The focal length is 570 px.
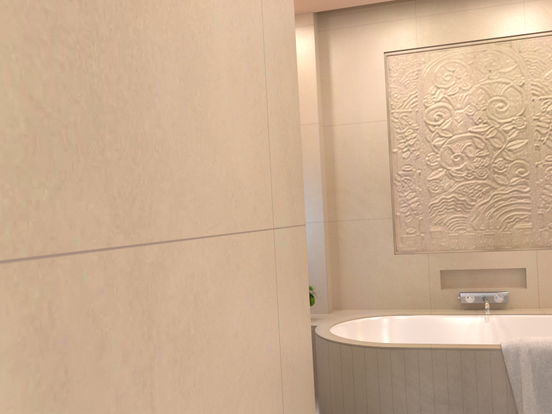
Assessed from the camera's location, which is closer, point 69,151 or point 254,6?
point 69,151

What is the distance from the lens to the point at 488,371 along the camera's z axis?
259cm

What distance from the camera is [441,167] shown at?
12.1 ft

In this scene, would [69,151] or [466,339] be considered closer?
[69,151]

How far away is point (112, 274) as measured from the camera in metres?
0.38

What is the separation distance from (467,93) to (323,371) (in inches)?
77.3

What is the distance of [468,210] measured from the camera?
365 centimetres

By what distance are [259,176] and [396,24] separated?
10.9 feet

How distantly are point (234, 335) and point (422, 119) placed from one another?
132 inches

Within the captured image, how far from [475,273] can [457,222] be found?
34 centimetres

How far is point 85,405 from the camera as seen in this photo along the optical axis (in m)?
0.34

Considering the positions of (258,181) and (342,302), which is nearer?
(258,181)

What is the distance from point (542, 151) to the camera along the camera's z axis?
3.54 m

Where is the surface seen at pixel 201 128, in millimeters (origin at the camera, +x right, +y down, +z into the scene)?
(-71, -75, 546)

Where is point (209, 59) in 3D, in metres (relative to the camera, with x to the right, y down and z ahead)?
(-0.07, -0.15, 0.58)

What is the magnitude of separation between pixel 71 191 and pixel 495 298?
3565 mm

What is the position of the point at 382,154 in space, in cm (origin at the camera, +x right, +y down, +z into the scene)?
(70, -34, 377)

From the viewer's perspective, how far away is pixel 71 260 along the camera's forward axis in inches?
13.3

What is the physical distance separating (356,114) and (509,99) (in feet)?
3.09

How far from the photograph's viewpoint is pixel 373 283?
149 inches

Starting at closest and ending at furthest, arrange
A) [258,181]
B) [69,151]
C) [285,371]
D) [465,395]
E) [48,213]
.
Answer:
[48,213] → [69,151] → [258,181] → [285,371] → [465,395]

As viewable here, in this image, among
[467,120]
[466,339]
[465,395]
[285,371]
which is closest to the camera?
[285,371]

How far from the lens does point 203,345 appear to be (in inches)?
20.5
